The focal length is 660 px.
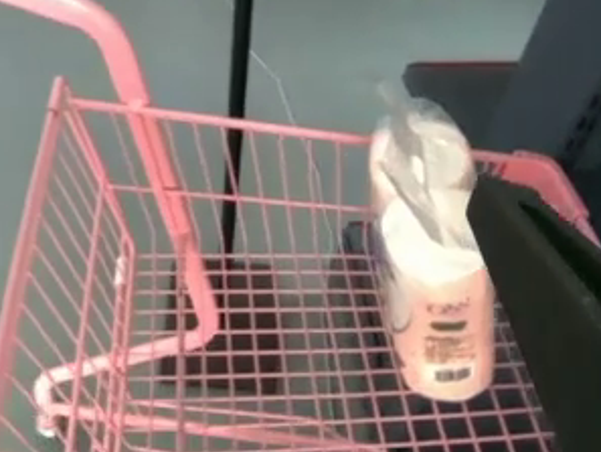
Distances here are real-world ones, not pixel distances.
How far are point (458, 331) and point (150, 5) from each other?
71.74 inches

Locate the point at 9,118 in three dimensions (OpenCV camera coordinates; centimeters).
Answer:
(-76.8, -28.6, 163.8)

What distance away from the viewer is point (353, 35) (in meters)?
2.10

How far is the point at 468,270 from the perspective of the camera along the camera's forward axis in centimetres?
47.7

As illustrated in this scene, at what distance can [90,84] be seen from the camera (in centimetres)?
177.4

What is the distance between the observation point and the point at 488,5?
2.32 meters

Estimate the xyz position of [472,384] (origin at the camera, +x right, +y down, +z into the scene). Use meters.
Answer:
(0.140, 0.133, 0.597)

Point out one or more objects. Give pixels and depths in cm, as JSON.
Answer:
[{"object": "cart", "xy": [124, 61], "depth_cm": 57.4}]

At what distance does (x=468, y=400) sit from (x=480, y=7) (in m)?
1.94

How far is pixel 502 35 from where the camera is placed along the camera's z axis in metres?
2.21

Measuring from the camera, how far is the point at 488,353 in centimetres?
58.1

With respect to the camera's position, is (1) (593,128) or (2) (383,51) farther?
(2) (383,51)

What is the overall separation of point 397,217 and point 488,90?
620mm

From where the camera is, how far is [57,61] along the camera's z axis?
5.938 ft

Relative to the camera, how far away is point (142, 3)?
206.4 cm

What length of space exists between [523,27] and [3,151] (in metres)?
1.66
